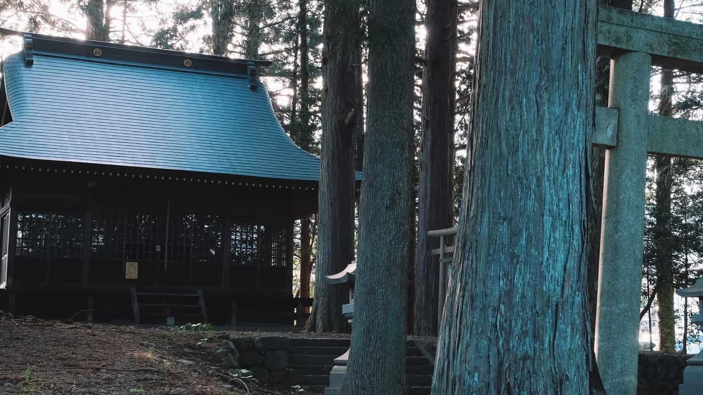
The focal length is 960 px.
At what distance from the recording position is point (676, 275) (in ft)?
55.8

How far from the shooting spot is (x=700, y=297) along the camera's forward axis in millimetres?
12204

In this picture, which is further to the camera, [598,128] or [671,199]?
[671,199]

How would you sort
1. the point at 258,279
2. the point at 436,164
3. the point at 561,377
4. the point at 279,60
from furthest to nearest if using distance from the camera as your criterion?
the point at 279,60, the point at 258,279, the point at 436,164, the point at 561,377

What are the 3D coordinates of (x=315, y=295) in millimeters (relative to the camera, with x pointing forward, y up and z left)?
(15125, -1530, 548)

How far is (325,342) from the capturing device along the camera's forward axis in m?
12.6

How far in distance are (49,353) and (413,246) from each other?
1134 cm

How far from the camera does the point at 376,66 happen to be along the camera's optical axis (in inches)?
317

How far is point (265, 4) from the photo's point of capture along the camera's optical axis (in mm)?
22407

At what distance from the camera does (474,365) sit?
4651mm

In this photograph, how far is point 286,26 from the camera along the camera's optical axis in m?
24.3

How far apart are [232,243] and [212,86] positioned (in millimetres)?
4033

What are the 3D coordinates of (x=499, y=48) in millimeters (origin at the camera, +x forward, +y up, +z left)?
(4948, 774, -771)

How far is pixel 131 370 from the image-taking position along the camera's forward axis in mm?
9642

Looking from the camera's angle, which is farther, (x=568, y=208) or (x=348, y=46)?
(x=348, y=46)

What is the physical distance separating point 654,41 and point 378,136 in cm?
233

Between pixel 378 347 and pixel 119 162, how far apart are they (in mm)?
10634

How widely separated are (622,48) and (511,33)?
2641 mm

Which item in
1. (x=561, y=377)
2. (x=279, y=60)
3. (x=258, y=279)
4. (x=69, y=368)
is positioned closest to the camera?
(x=561, y=377)

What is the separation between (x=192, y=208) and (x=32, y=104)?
11.7 ft

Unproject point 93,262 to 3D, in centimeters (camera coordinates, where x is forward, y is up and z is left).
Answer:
(1801, -118, 467)

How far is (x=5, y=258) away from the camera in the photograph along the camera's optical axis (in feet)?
59.4
